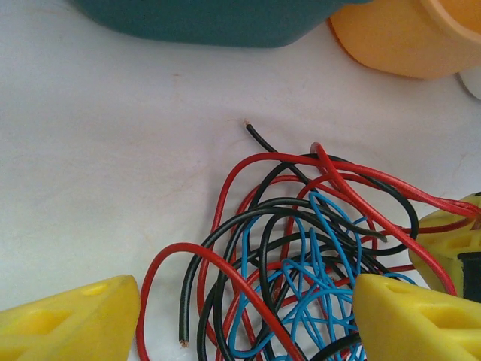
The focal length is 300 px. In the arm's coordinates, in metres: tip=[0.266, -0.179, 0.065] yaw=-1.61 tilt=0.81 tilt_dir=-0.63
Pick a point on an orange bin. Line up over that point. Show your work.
Orange bin: pixel (425, 39)
Spot straight below the gripper: (206, 279)
Error right in the image ~ 0.117 m
Error up in the image ~ 0.127 m
Image right, in the arm's axes = (cos(yaw), sin(yaw)) = (cos(-1.61), sin(-1.61)) = (-0.039, -0.999)
Image up, in the arm's axes = (-sin(yaw), cos(yaw)) = (0.999, -0.039)
Move = error right * image right + error up * image up = 0.117 * (-0.039, -0.999) + 0.127 * (0.999, -0.039) = (0.122, -0.122) m
New position = tip + move = (0.266, -0.179) + (0.122, -0.122) = (0.388, -0.301) m
Length of the move = sqrt(0.122**2 + (-0.122)**2) = 0.173 m
Already lined up (within 0.02 m)? 0.173 >= 0.02, so no
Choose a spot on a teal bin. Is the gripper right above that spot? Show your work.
Teal bin: pixel (229, 22)
Spot straight below the gripper: (206, 279)
Error right in the image ~ 0.002 m
Error up in the image ~ 0.108 m
Image right, in the arm's axes = (cos(yaw), sin(yaw)) = (cos(-1.61), sin(-1.61)) = (-0.039, -0.999)
Image up, in the arm's axes = (-sin(yaw), cos(yaw)) = (0.999, -0.039)
Move = error right * image right + error up * image up = 0.002 * (-0.039, -0.999) + 0.108 * (0.999, -0.039) = (0.108, -0.006) m
New position = tip + move = (0.266, -0.179) + (0.108, -0.006) = (0.374, -0.185) m
Length of the move = sqrt(0.108**2 + (-0.006)**2) = 0.108 m
Lined up (within 0.02 m)? 0.108 >= 0.02, so no
